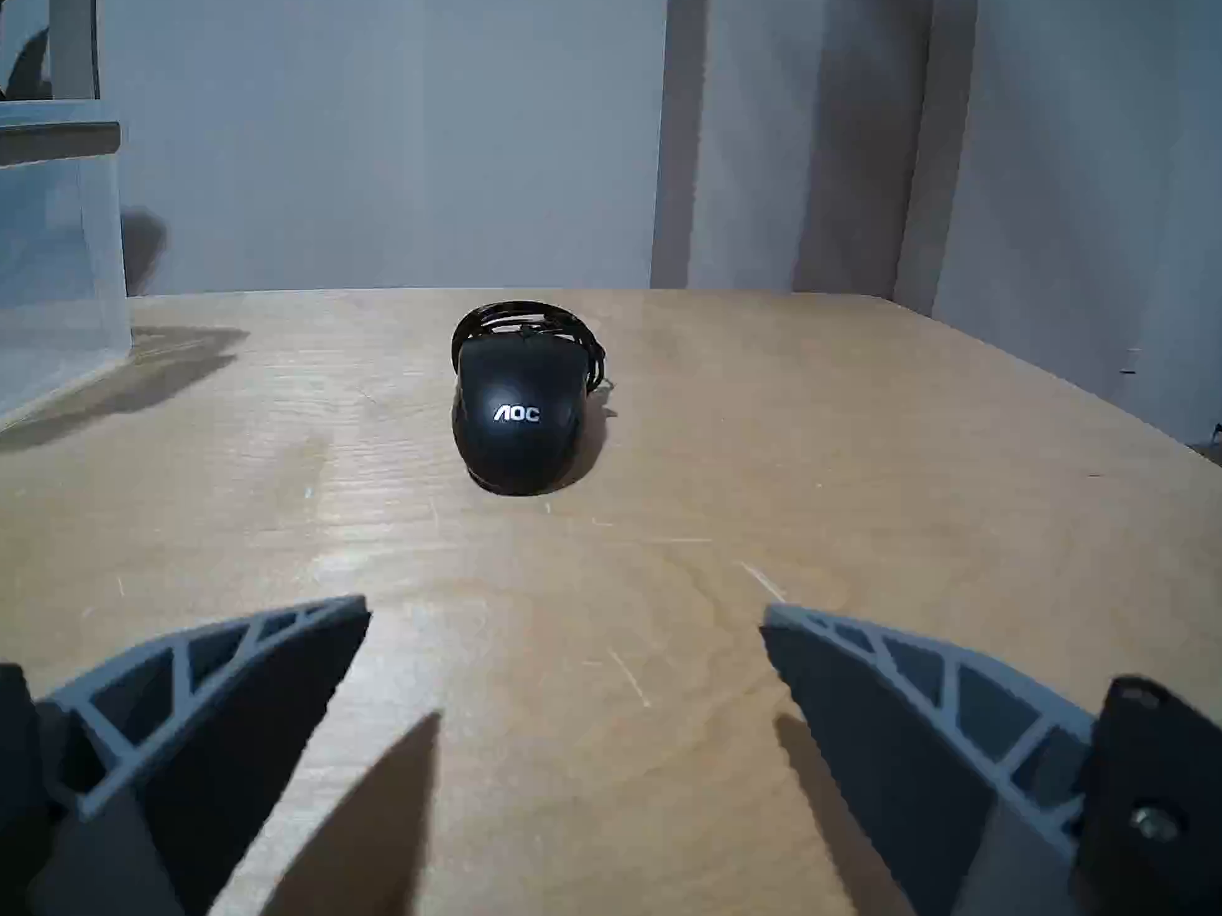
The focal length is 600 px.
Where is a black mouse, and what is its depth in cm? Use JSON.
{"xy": [525, 358], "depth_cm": 25.4}
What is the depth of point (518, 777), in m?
0.125
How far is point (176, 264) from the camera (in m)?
1.395
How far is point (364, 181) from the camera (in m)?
1.386
